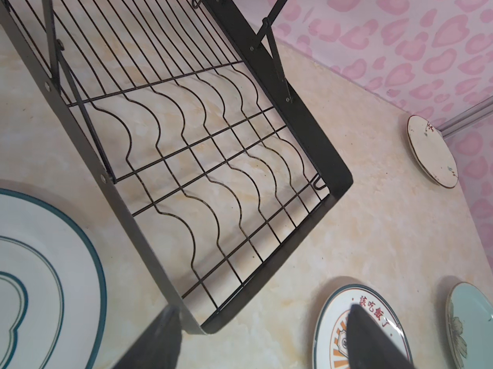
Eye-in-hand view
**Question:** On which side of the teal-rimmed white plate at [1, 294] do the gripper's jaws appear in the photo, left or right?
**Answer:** Right

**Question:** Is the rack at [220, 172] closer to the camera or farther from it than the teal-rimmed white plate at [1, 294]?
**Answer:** Farther

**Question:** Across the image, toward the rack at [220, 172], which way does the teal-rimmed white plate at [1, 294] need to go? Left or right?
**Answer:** Right

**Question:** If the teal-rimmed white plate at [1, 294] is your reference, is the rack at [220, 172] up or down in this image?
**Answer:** Up

